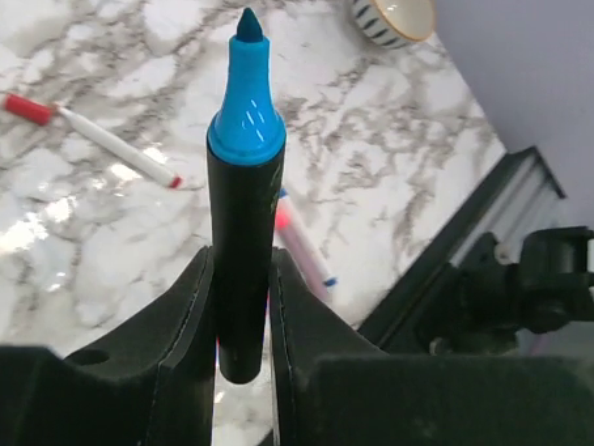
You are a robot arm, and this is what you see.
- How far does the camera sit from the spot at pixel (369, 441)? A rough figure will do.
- 3 centimetres
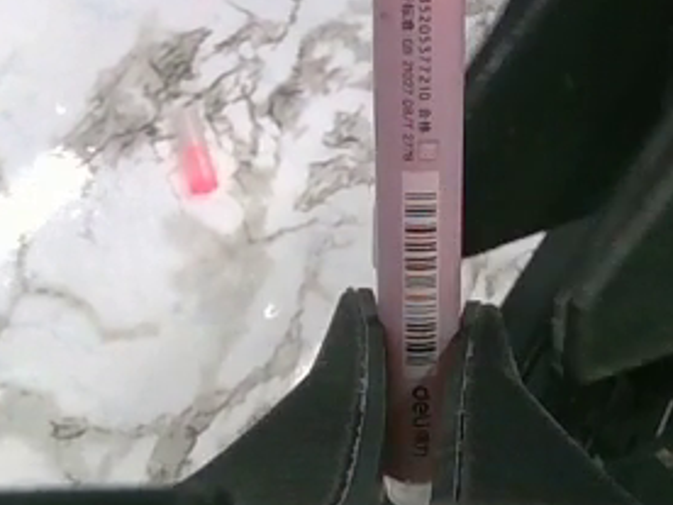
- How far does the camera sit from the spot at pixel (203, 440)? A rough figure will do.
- 41 centimetres
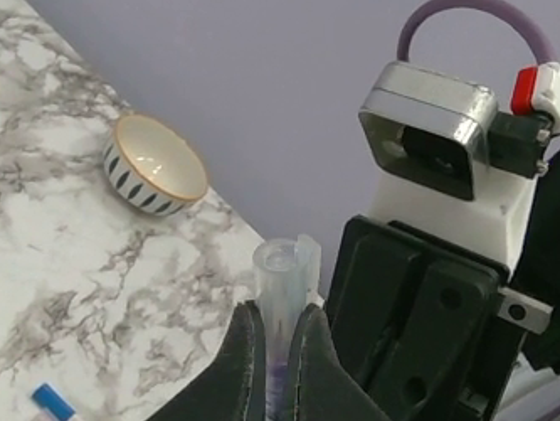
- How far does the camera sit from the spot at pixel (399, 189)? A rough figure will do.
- 25 centimetres
